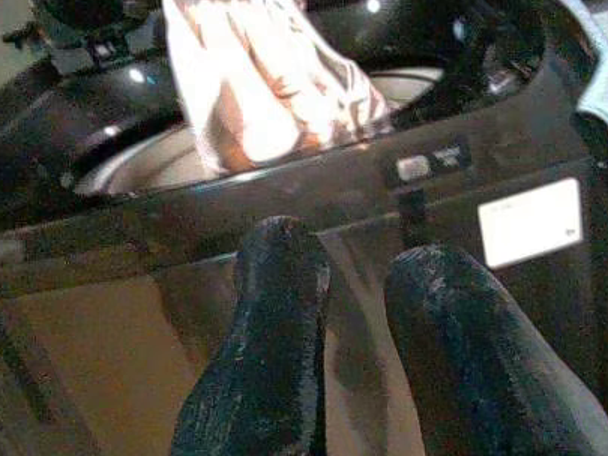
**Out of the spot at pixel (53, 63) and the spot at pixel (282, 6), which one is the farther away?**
I'd go with the spot at pixel (53, 63).

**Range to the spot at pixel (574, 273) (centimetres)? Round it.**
Roughly 42 centimeters from the viewpoint.

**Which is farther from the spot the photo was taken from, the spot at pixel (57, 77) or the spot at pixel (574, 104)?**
The spot at pixel (57, 77) is the farther one.

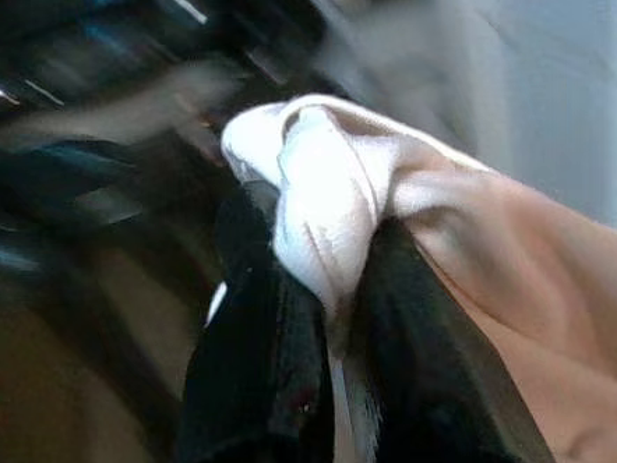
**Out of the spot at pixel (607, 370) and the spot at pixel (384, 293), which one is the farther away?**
I'd go with the spot at pixel (607, 370).

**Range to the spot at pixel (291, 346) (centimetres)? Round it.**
Roughly 6 centimeters from the viewpoint.

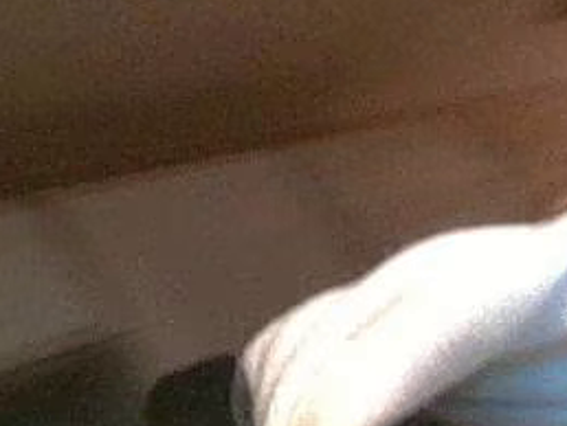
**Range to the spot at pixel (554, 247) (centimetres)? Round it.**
Roughly 8 centimeters from the viewpoint.

